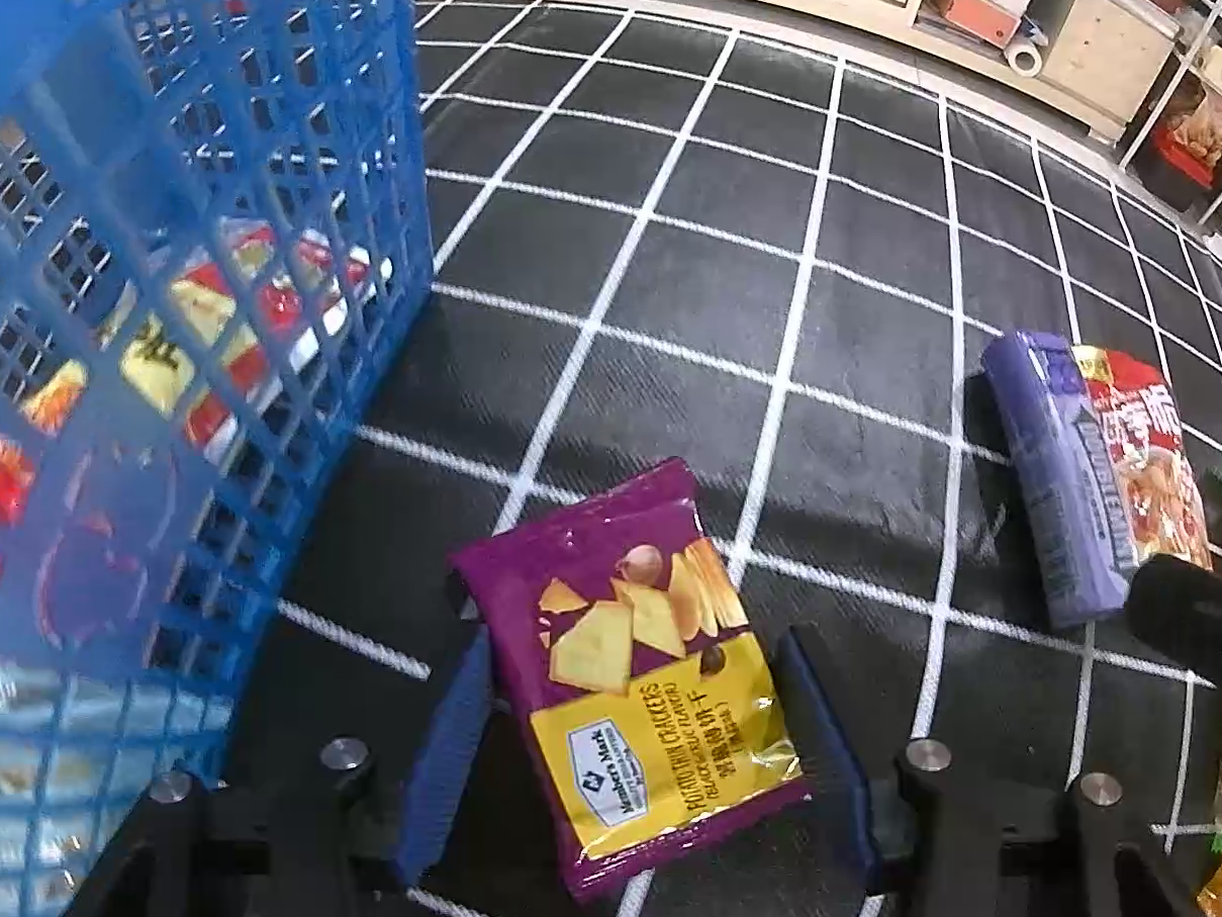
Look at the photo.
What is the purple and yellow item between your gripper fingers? A packet of potato thin crackers
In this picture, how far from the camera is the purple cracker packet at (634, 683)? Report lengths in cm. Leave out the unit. 10.3
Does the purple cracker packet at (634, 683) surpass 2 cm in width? yes
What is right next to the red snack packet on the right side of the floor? A light purple cylindrical container
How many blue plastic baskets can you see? There is one blue plastic basket.
